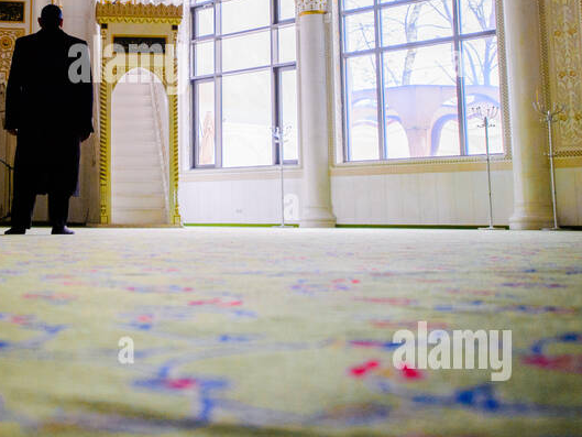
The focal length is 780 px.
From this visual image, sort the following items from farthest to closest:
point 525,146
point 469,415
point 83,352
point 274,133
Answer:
1. point 274,133
2. point 525,146
3. point 83,352
4. point 469,415

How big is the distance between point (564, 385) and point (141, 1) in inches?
414

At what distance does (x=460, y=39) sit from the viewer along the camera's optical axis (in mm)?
8326

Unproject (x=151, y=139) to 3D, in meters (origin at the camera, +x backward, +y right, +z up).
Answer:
(-8.47, -1.54, 0.87)

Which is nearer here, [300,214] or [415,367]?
[415,367]

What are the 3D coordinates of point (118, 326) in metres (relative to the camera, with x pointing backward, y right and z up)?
(-1.04, -0.23, -0.14)

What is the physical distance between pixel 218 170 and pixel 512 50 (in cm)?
394

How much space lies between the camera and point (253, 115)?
394 inches

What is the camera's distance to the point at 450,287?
1.70 metres

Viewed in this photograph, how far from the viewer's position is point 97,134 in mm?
8289

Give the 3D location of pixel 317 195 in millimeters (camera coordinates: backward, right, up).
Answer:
(-8929, 258, 275)

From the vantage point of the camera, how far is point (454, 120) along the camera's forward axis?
837 cm

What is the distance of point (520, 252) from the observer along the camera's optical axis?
3.33 m

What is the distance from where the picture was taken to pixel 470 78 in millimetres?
8300

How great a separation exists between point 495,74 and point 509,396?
25.3ft

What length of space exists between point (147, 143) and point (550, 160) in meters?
3.94

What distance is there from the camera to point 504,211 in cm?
795

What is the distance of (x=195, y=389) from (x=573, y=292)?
3.69 feet

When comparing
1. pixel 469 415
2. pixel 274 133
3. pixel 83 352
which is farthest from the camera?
pixel 274 133

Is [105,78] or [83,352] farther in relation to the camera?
[105,78]

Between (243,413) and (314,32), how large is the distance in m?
8.68

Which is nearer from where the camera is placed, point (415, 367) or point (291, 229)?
point (415, 367)

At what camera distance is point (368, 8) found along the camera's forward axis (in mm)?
8922
